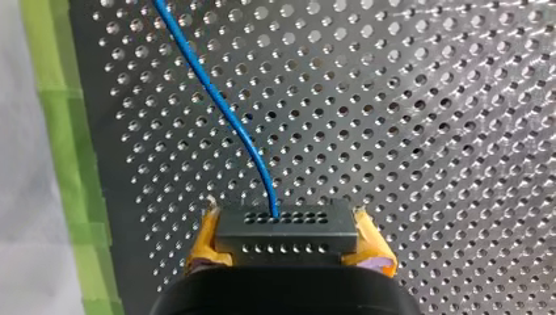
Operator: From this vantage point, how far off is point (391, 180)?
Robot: Around 0.346 metres.
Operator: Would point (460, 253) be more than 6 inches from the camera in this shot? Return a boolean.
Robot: True
